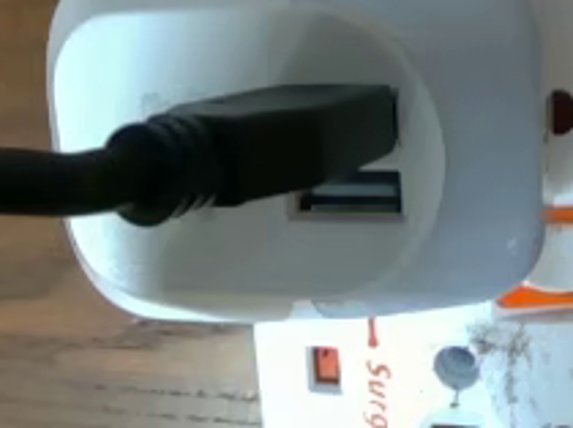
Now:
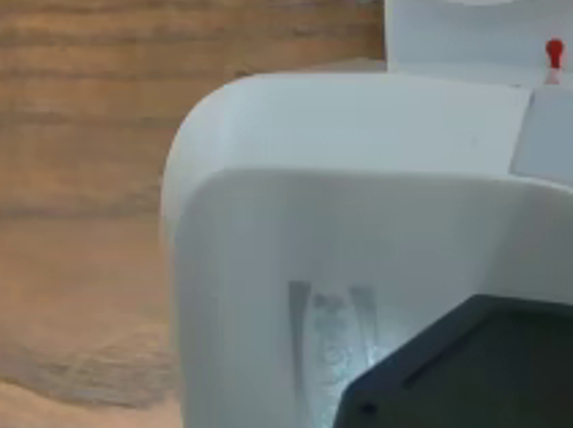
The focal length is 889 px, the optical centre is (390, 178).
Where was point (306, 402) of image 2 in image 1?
hidden
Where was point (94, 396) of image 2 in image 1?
out of view
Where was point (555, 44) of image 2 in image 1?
out of view
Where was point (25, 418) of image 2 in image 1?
out of view
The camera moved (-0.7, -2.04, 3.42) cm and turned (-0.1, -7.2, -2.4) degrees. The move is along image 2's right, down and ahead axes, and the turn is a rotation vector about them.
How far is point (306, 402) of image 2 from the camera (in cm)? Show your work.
Same point in image 1: hidden, so can't triangulate
Depth by eye ≈ 8.0 cm
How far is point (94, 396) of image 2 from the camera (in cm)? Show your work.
Same point in image 1: out of view, so can't triangulate
Depth by eye ≈ 17.4 cm
